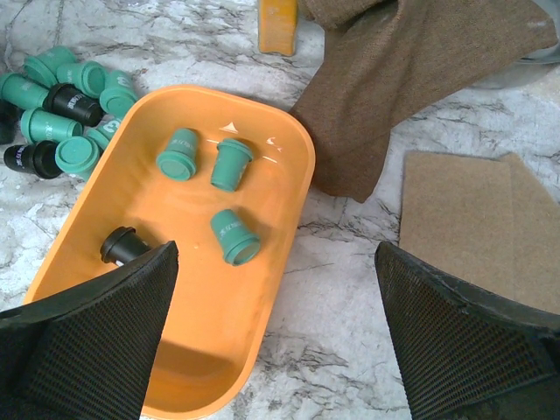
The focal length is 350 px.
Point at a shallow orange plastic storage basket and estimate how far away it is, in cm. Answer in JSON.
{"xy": [222, 302], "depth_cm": 29.8}
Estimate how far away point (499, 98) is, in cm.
39.4
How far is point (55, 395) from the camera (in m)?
0.069
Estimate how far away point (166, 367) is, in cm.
27.6
